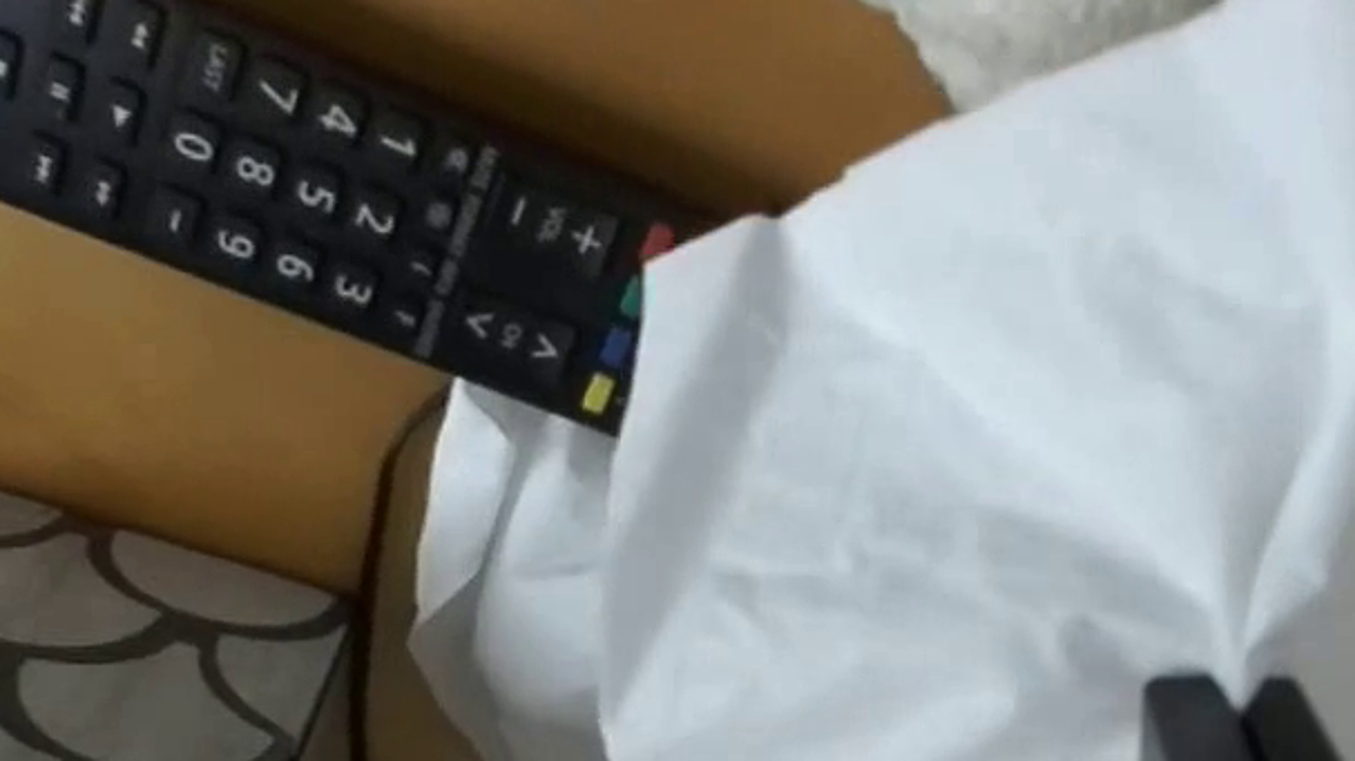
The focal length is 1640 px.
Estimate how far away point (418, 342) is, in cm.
30.7
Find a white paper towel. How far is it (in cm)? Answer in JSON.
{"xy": [1148, 396], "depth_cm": 15.4}
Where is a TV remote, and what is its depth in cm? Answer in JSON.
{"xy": [47, 79], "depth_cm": 27.6}
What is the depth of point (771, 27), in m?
0.305
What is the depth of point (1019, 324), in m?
0.159
